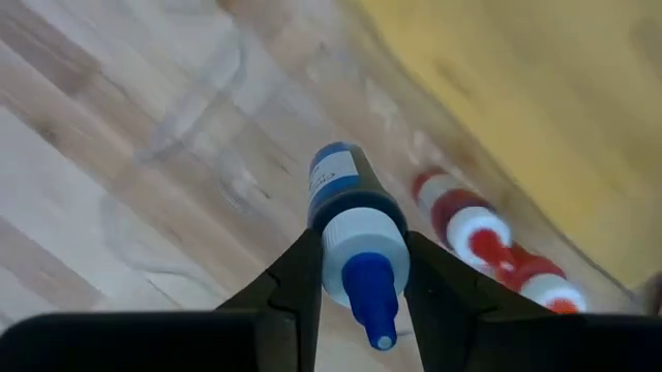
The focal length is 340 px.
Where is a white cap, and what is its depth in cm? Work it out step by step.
Location: (548, 288)
Endpoints: (553, 303), (557, 276)
Apparent size = √((557 − 553)² + (303 − 276)²) = 27 px
True size ≈ 1.5 cm
Depth = focal length × true size / apparent size = 340 × 1.5 / 27 = 18.9 cm
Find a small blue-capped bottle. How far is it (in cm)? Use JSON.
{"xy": [355, 213], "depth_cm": 10.0}
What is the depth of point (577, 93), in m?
0.240
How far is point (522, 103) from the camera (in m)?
0.244
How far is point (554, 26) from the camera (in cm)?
23.0
